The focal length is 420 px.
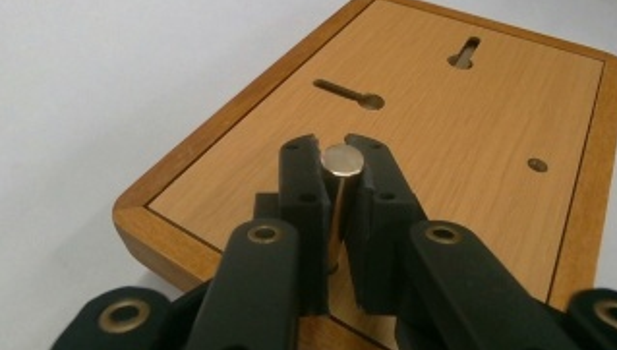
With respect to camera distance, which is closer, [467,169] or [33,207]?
[467,169]

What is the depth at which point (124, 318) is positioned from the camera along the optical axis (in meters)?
0.059

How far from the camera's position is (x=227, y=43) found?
21.1 cm

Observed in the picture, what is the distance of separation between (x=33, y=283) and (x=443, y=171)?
0.141m

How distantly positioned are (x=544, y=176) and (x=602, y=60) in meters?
0.081

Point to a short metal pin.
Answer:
(337,198)

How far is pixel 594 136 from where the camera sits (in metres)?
0.144

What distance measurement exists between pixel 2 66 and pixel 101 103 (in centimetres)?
5.1

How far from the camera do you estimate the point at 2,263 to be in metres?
0.143

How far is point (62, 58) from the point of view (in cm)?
19.5

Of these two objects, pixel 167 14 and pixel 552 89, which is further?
pixel 167 14

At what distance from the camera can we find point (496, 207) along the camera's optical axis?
0.382ft

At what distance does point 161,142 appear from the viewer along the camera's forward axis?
0.584 feet

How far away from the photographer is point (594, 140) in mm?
143

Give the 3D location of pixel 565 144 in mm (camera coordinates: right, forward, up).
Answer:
(85, 139, 10)

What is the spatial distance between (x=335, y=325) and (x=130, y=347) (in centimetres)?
5.0

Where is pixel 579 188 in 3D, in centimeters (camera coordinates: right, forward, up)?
(8.1, 12.6, -0.4)

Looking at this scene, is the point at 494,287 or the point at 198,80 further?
the point at 198,80
